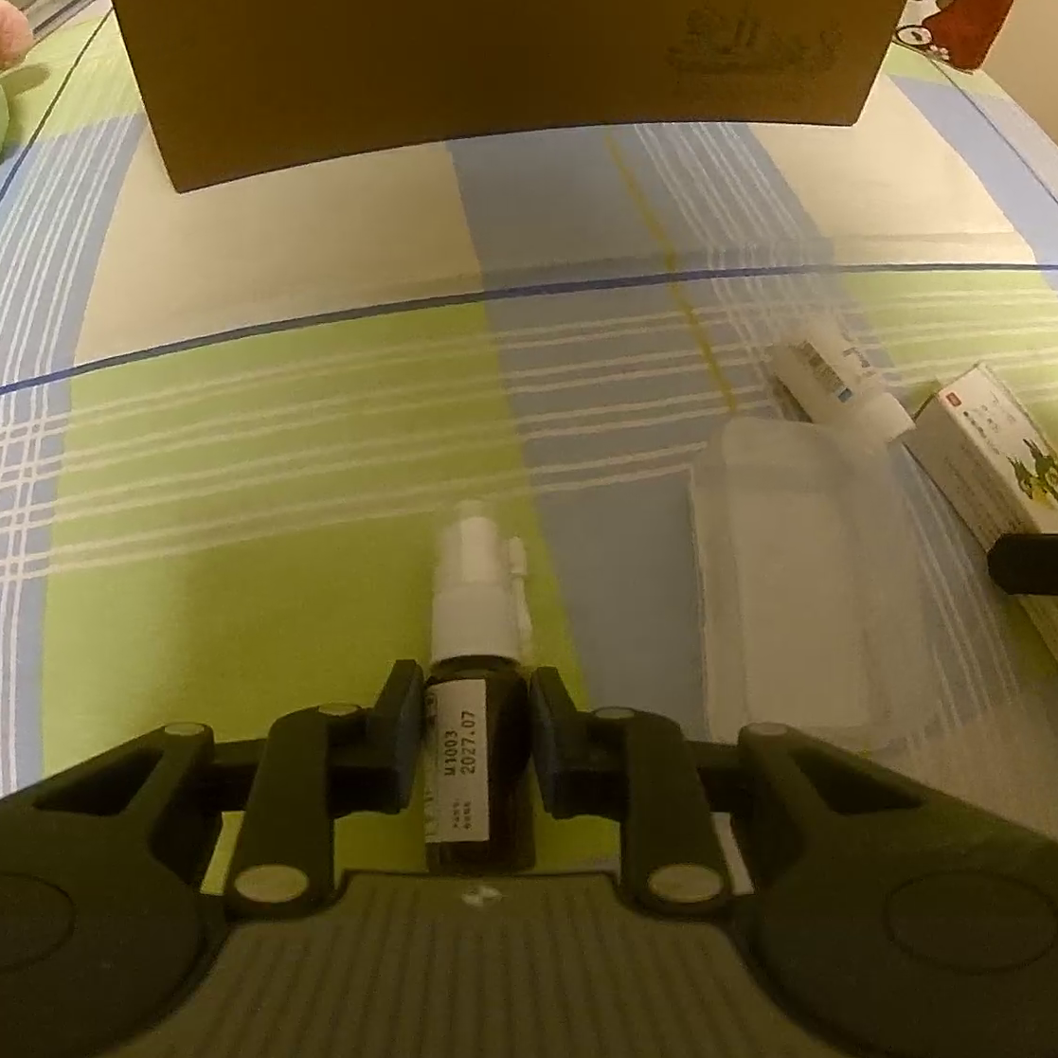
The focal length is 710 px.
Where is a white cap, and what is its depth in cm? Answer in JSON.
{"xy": [475, 620], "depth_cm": 14.9}
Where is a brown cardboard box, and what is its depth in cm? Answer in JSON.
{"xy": [279, 35], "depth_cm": 20.6}
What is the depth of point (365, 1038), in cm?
4.2
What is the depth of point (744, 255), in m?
0.249
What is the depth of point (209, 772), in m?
0.090
